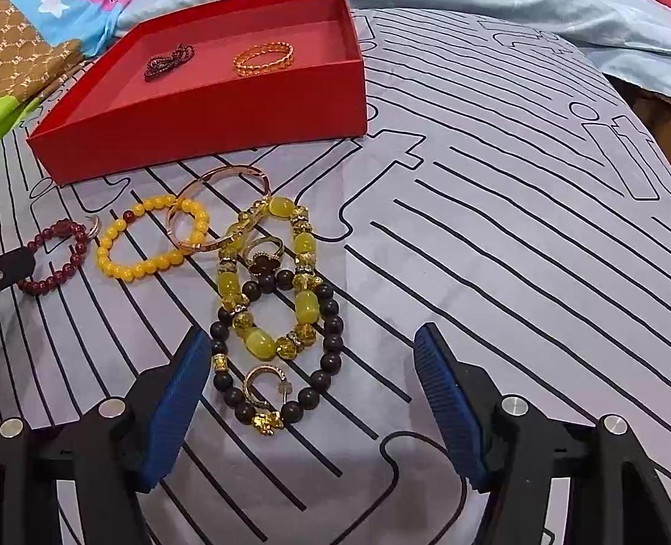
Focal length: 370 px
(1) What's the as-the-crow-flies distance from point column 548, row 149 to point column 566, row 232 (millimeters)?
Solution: roughly 67 mm
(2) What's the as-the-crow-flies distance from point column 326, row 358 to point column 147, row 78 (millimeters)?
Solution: roughly 341 mm
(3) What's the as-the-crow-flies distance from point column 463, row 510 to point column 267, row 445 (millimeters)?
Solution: roughly 76 mm
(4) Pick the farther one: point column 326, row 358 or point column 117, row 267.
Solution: point column 117, row 267
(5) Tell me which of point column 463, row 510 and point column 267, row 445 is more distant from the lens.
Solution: point column 267, row 445
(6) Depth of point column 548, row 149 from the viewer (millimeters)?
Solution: roughly 197 mm
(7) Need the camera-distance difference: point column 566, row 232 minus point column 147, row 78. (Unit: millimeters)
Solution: roughly -145 mm
